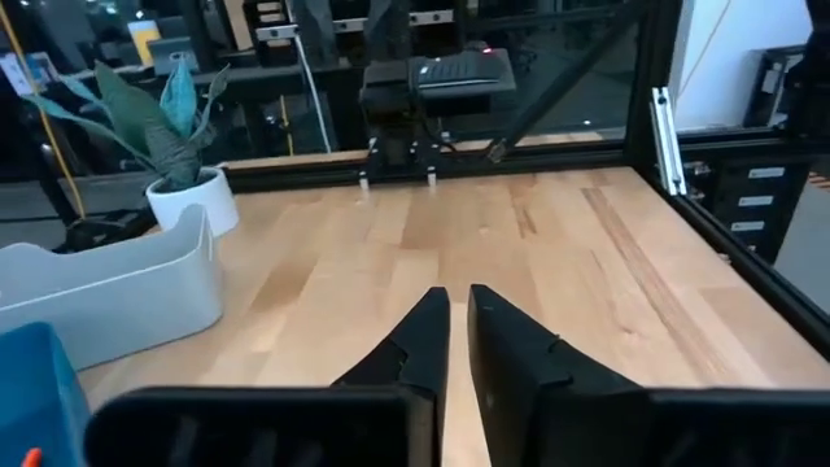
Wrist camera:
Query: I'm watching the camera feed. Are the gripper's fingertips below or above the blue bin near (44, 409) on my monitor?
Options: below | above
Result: above
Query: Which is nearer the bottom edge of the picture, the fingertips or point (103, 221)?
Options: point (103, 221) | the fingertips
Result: the fingertips
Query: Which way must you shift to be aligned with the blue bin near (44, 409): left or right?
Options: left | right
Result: left
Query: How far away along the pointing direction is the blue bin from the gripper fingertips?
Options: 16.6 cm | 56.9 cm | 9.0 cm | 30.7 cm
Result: 16.6 cm
